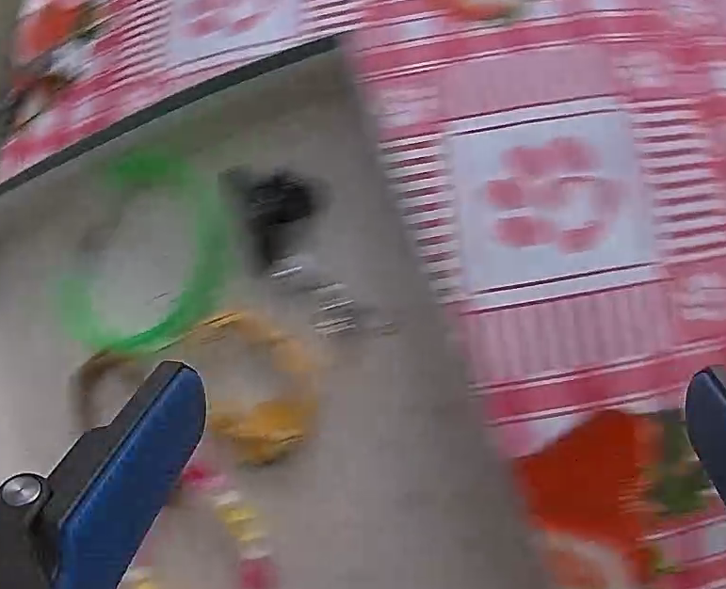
Question: Find the depth of the pink checked strawberry tablecloth near x=552, y=178. (in inches)
Answer: 8.0 in.

Question: Tell me how far it is between the white tray near x=399, y=545 and the pink checked strawberry tablecloth near x=552, y=178. (in inches)
Answer: The distance is about 5.6 in.

Question: Please give distance of point x=583, y=518 from point x=654, y=329. (in inches)
Answer: ~2.8 in

